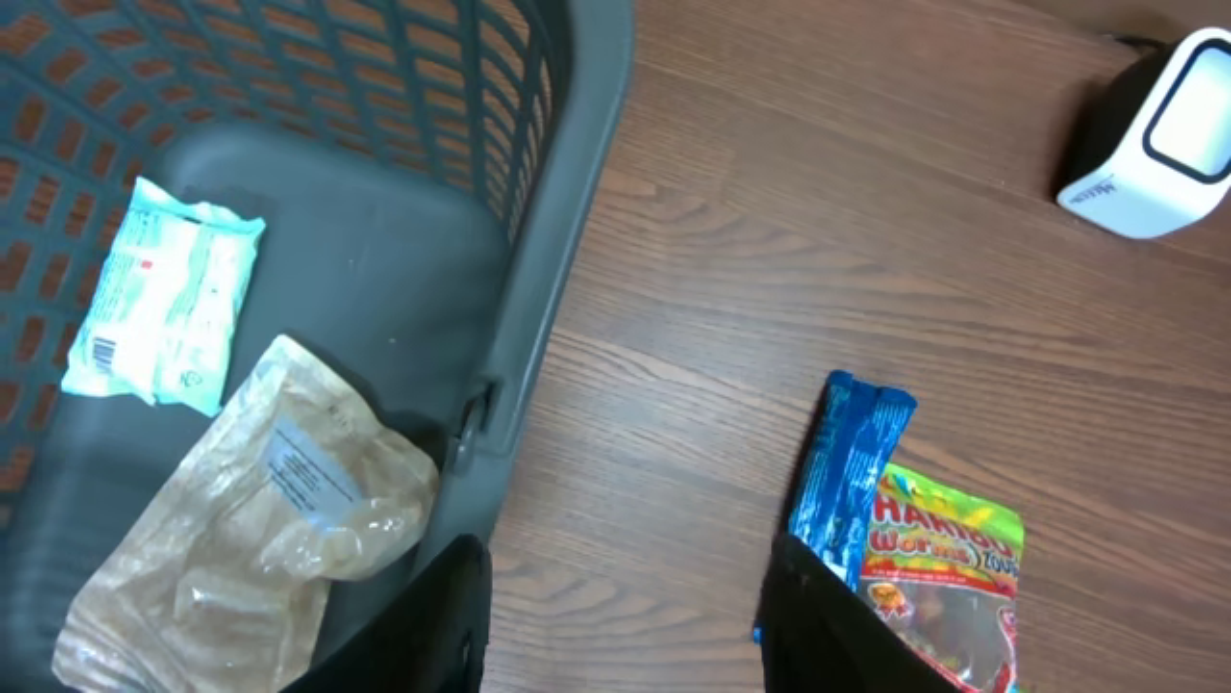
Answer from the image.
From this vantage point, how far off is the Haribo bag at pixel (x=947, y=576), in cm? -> 40.9 cm
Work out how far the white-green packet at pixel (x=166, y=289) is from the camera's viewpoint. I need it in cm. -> 36.2 cm
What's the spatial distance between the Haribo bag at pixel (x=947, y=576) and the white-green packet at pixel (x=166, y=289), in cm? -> 51.8 cm
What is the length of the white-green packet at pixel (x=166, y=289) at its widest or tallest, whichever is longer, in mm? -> 120 mm
